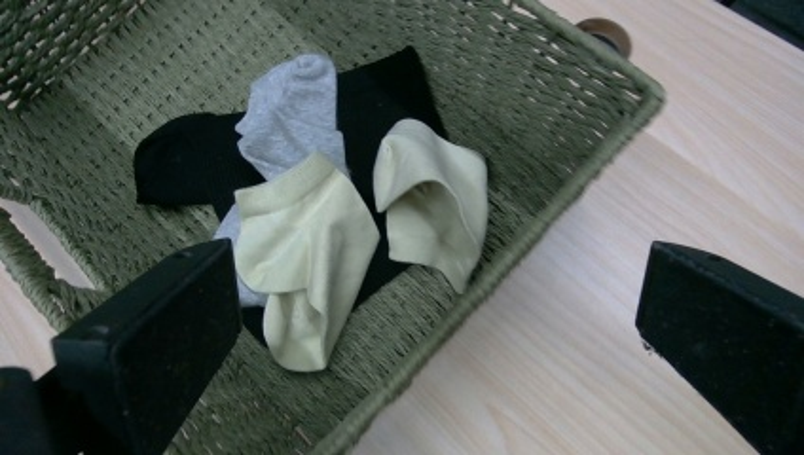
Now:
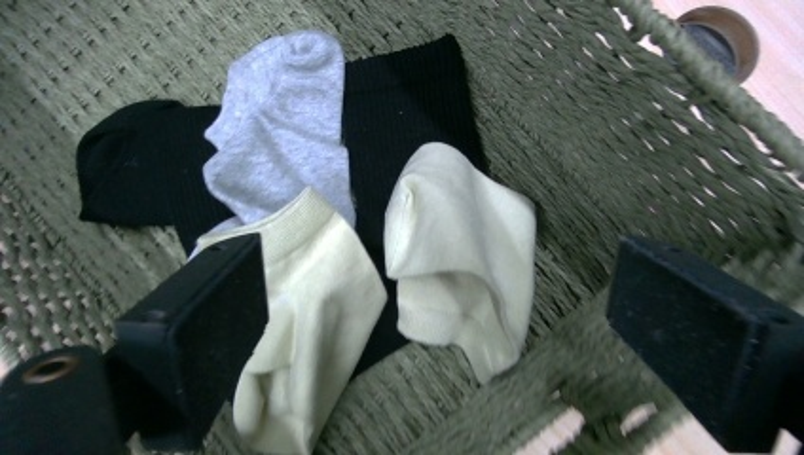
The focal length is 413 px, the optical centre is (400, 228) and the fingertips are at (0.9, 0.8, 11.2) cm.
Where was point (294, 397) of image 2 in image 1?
[310, 318]
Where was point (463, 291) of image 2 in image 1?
[437, 220]
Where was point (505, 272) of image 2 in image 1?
[464, 197]
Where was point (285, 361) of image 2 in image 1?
[302, 284]
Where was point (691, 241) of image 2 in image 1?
[587, 150]
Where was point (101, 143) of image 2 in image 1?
[152, 147]
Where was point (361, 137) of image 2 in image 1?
[351, 124]
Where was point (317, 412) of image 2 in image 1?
[329, 330]
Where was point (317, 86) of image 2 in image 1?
[317, 89]
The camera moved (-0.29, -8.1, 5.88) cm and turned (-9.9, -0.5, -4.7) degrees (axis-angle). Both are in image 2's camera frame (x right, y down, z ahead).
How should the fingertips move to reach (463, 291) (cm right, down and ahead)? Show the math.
Same point in image 1: (437, 220)
Lens distortion: small
Corrected for the turn = (437, 220) rotated by (9.9, 0.5, 4.7) degrees = (445, 151)
Disparity in y = 151 − 291 = -140 px
Pixels from centre = 151 − 228 = -77 px
Depth = (focal length × move down − pixels from centre × move ahead) / disparity = (413 × (-8.1) − (-77) × 5.88) / (-140) = (-3345.3 − (-452.76)) / (-140) = -2892.54 / (-140) = 20.7 cm
Right of the camera = (x − centre x) × depth / focal length = (463 − 400) × 20.7 / 413 = 3.2 cm
Down from the camera = (y − centre y) × depth / focal length = (291 − 228) × 20.7 / 413 = 3.2 cm
Offset = (right, down, depth) − fingertips = (3.2, 3.2, 20.7) − (0.9, 0.8, 11.2) = (2.3, 2.4, 9.5) cm
Between the fingers? no
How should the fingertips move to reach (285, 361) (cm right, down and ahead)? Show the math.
Same point in image 1: (302, 284)
Lens distortion: small
Corrected for the turn = (302, 284) rotated by (9.9, 0.5, 4.7) degrees = (305, 204)
Disparity in y = 204 − 361 = -157 px
Pixels from centre = 204 − 228 = -24 px
Depth = (focal length × move down − pixels from centre × move ahead) / disparity = (413 × (-8.1) − (-24) × 5.88) / (-157) = (-3345.3 − (-141.12)) / (-157) = -3204.18 / (-157) = 20.4 cm
Right of the camera = (x − centre x) × depth / focal length = (285 − 400) × 20.4 / 413 = -5.7 cm
Down from the camera = (y − centre y) × depth / focal length = (361 − 228) × 20.4 / 413 = 6.6 cm
Offset = (right, down, depth) − fingertips = (-5.7, 6.6, 20.4) − (0.9, 0.8, 11.2) = (-6.6, 5.8, 9.2) cm
Between the fingers? no
